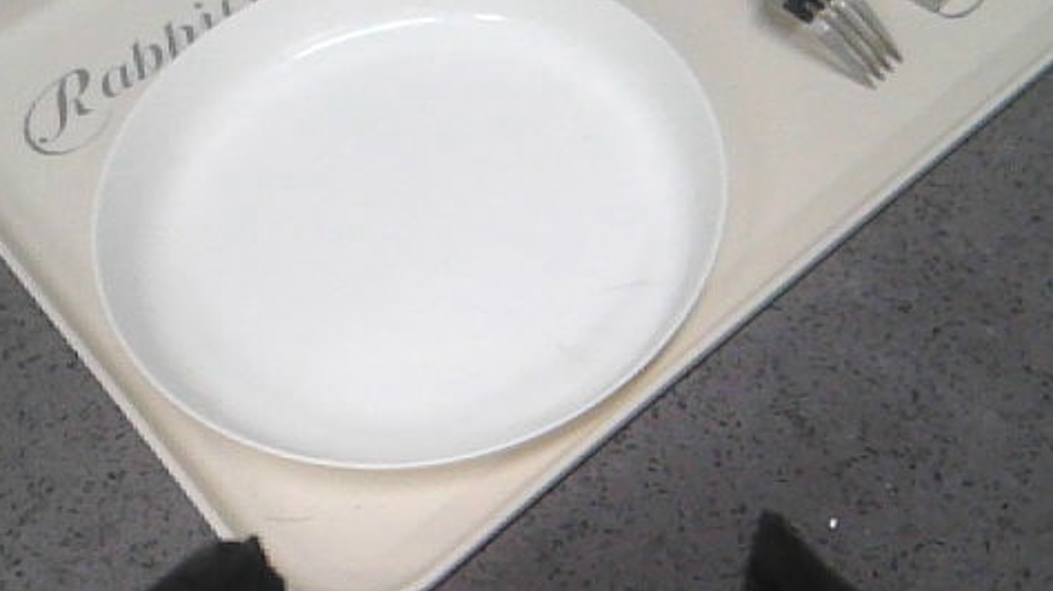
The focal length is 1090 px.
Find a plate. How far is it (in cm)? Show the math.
Pixel: (409, 214)
Edges: (96, 213), (723, 213)
Apparent size = 723 - 96 = 627 px
Physical size ≈ 18.3 cm
Distance = focal length × physical size / apparent size = 1090 × 18.3 / 627 = 31.8 cm
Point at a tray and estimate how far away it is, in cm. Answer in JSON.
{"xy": [14, 96], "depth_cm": 37.5}
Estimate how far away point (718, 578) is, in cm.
27.5
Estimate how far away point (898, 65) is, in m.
0.352
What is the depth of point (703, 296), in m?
0.313
